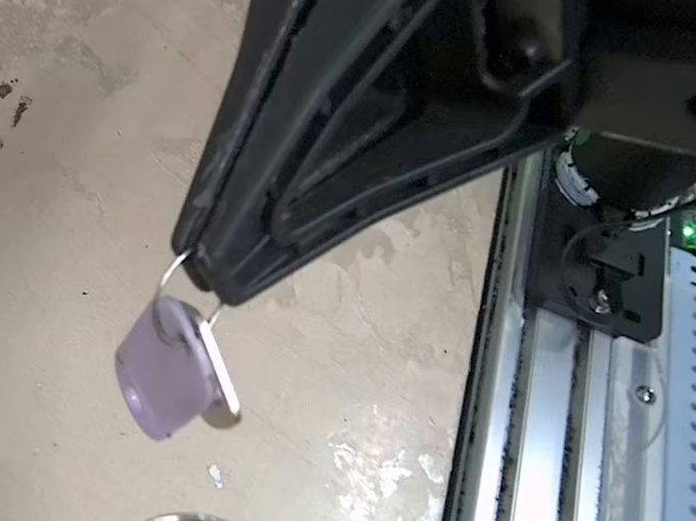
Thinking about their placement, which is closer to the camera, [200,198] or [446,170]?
[200,198]

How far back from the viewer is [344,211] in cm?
12.6

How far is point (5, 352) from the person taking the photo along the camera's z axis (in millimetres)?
316

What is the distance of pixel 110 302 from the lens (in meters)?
0.35

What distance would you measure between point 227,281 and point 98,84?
342 mm

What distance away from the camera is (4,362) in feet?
1.03

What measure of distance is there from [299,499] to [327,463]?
2.4 centimetres

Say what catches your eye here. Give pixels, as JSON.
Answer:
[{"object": "lilac key", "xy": [162, 374]}]

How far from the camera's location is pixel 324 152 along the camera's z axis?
4.74 inches

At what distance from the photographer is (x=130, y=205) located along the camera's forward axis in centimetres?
38.1

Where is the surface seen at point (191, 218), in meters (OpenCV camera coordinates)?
(-0.026, -0.007, 0.112)

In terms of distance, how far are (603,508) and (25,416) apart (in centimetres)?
29.3

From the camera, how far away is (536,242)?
0.47 m

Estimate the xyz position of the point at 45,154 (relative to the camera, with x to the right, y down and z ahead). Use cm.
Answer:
(-17.4, -6.0, 37.4)

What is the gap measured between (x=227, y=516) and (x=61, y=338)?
4.63 inches

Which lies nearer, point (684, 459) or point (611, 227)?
point (684, 459)

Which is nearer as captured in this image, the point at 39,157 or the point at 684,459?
the point at 39,157

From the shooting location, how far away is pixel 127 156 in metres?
0.40
